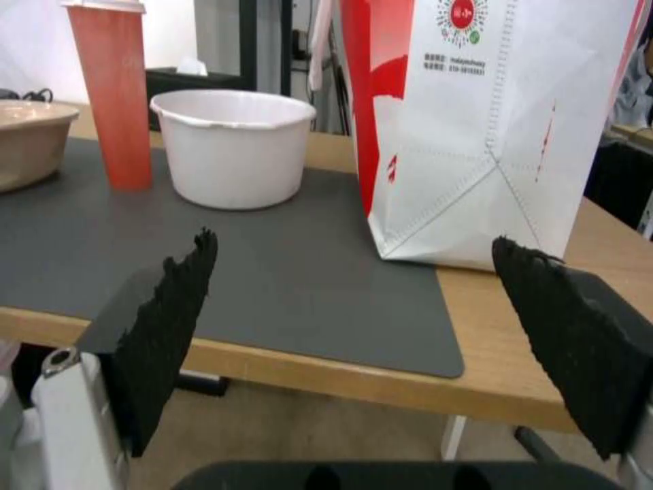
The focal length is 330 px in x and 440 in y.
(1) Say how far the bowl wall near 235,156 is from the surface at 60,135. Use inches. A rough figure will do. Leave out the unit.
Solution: 11
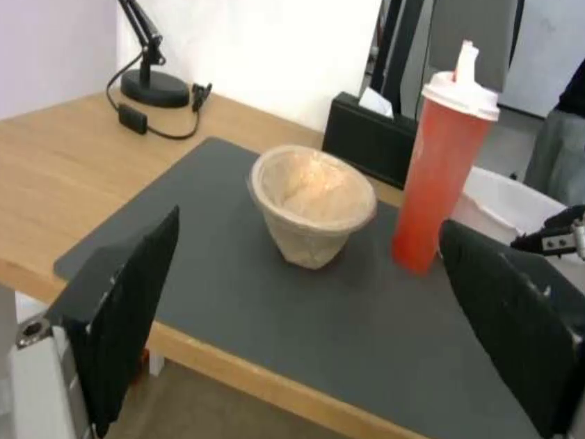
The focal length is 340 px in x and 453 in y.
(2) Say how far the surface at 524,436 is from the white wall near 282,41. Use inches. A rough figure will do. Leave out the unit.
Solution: 30
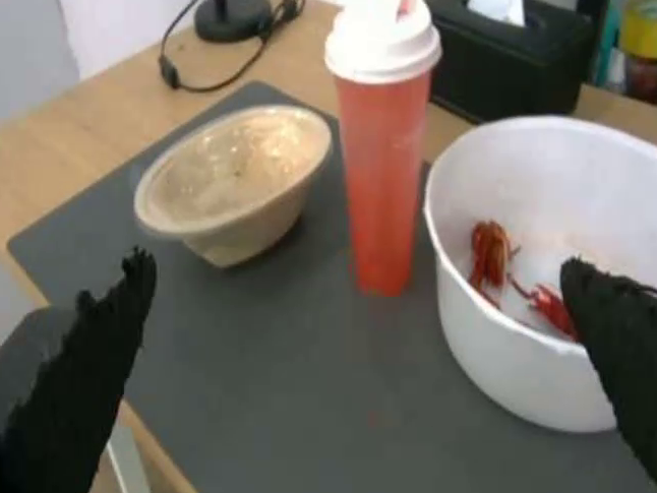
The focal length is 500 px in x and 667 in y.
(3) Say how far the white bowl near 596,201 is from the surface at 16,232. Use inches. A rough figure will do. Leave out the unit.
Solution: 26
